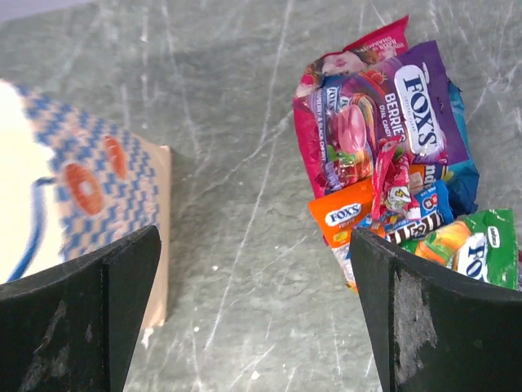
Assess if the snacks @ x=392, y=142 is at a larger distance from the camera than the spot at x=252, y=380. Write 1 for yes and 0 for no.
0
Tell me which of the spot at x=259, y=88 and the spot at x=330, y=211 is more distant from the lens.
spot at x=259, y=88
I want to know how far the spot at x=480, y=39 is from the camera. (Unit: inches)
17.1
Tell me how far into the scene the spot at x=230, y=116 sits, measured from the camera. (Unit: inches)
19.6
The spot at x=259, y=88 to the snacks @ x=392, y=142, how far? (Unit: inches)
9.4
